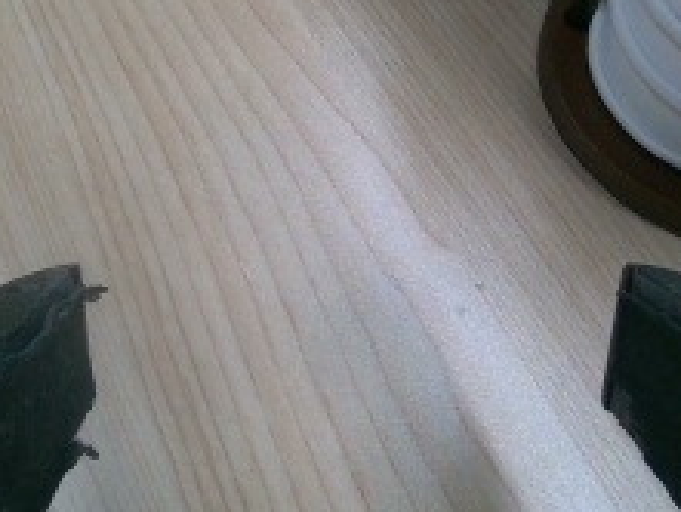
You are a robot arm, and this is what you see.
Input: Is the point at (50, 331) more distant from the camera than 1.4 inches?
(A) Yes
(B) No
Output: A
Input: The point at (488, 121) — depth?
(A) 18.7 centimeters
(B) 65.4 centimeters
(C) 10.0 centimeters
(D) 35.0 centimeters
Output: A
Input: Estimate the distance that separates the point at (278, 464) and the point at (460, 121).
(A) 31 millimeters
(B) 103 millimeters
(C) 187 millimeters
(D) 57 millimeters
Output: B
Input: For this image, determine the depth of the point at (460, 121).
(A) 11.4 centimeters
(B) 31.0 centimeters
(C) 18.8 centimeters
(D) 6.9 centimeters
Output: C
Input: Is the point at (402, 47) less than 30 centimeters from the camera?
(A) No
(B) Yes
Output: B
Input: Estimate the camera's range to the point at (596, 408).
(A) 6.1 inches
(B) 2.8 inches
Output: A
